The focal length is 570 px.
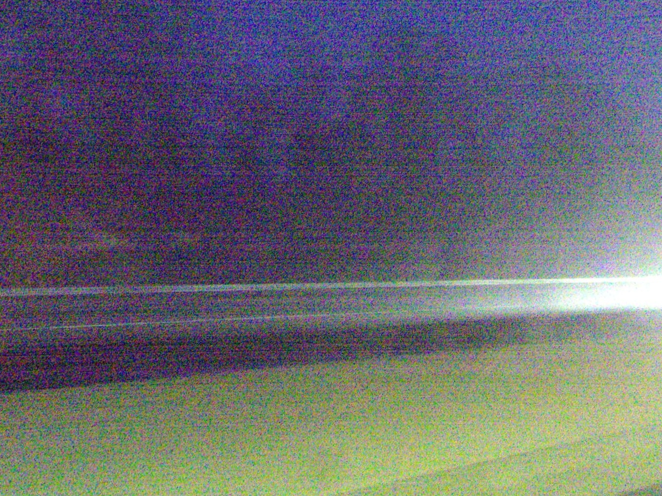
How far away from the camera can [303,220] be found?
39.8 m

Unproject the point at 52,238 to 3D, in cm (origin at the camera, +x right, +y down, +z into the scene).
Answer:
(-1505, -47, 3330)

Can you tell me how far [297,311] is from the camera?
61.2 ft

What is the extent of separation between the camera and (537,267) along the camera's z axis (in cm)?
4601

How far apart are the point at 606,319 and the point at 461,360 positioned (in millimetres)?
3028

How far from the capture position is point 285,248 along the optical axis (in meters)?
37.8

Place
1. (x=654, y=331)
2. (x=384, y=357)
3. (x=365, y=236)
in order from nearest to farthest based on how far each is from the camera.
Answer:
1. (x=384, y=357)
2. (x=654, y=331)
3. (x=365, y=236)

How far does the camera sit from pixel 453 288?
1431 inches

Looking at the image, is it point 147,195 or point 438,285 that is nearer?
point 147,195

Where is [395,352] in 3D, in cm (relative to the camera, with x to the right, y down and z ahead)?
(42, 64, 362)

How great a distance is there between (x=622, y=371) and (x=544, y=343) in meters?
0.71

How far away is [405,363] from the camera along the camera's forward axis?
2.99 meters

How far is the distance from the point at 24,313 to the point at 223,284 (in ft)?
27.8

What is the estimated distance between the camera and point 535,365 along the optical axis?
338 cm

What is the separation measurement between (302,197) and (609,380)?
170 ft

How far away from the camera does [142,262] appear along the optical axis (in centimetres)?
3337

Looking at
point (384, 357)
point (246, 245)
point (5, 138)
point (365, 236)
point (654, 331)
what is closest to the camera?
point (384, 357)

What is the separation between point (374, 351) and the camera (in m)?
3.30

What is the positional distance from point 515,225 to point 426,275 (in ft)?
39.4

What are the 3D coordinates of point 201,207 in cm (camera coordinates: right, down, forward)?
(-800, -248, 3706)

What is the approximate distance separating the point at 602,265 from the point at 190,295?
38832mm

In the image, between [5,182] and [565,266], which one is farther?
[565,266]

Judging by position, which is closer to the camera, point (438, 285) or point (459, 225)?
point (438, 285)
